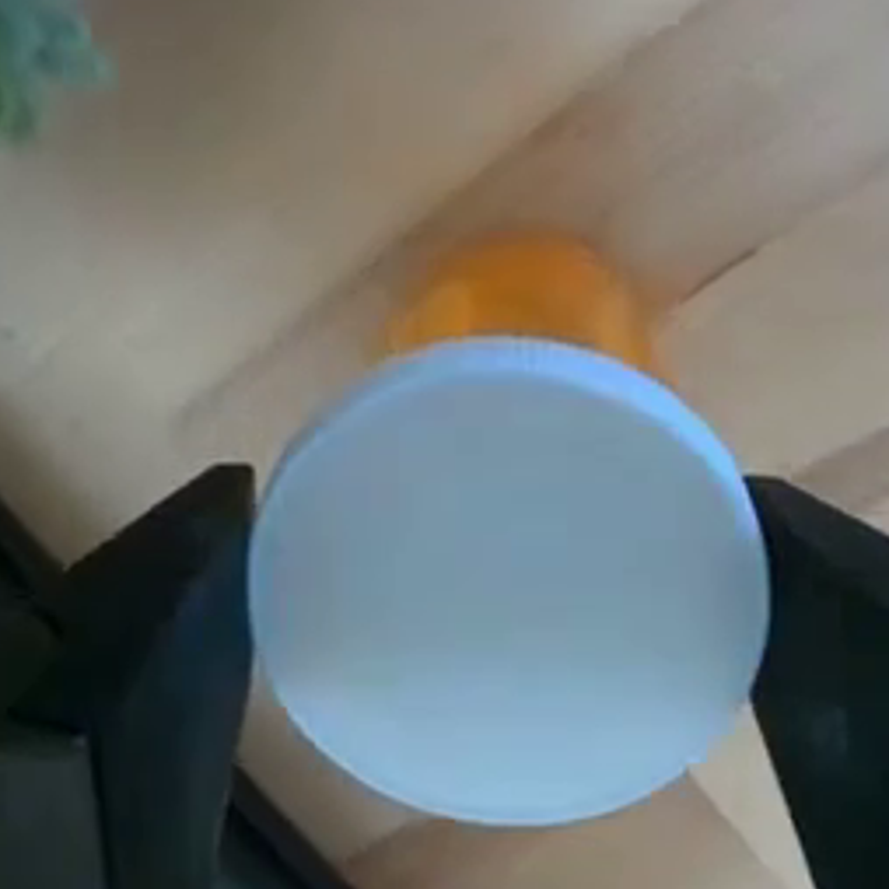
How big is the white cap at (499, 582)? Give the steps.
True size ≈ 4.0 cm
Opposite edges: (250, 582), (768, 582)
Size in the image = 768 - 250 = 518 px
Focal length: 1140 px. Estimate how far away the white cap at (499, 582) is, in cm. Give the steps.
Distance from the camera = focal length × true size / size in the image = 1140 × 4.0 / 518 = 8.8 cm
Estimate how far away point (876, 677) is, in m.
0.077
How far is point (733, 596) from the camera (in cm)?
8.8
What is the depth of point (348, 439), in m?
0.086
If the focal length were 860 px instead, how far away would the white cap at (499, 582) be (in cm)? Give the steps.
Distance from the camera = focal length × true size / size in the image = 860 × 4.0 / 518 = 6.6 cm
